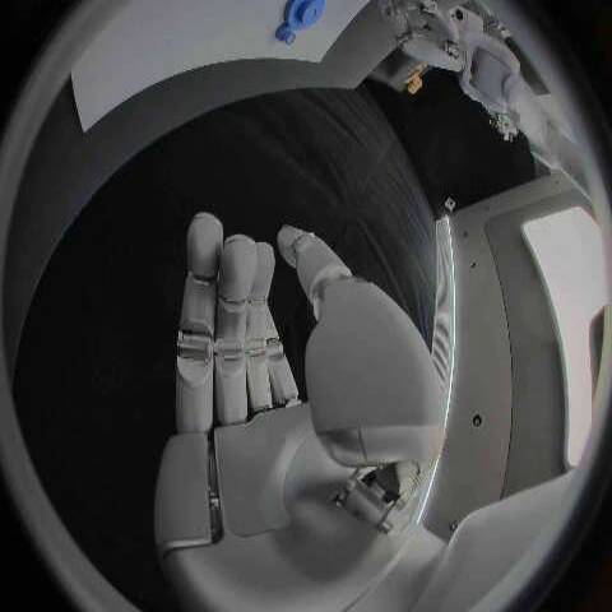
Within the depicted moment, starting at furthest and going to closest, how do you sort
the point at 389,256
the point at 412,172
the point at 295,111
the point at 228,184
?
the point at 412,172
the point at 389,256
the point at 295,111
the point at 228,184

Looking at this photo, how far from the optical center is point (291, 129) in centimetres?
78.2

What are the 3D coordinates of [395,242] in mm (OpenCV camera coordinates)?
(840, -447, 1354)

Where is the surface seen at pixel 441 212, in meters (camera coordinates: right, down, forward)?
(2.397, -1.277, 2.191)

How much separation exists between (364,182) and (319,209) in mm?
575

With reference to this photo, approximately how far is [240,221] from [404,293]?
1434 millimetres

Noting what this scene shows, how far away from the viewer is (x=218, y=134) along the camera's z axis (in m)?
0.547

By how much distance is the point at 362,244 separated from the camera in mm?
1067

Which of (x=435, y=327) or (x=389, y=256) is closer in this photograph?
(x=389, y=256)

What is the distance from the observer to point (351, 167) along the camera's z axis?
3.488 ft

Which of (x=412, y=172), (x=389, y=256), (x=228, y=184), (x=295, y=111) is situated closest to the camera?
(x=228, y=184)

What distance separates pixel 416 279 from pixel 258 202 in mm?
1700

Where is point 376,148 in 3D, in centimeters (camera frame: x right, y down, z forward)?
(74.6, -123.9, 133.2)

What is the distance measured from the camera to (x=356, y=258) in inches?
40.29

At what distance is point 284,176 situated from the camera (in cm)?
74.8

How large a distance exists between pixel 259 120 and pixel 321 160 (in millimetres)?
413

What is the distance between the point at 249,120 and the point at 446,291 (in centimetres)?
268.5

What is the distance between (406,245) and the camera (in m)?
1.484

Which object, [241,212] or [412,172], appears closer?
[241,212]

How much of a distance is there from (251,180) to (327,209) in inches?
17.19

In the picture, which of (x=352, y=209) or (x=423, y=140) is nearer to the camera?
(x=352, y=209)

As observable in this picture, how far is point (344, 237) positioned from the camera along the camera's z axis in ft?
3.189

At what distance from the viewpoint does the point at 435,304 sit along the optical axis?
2.037 meters
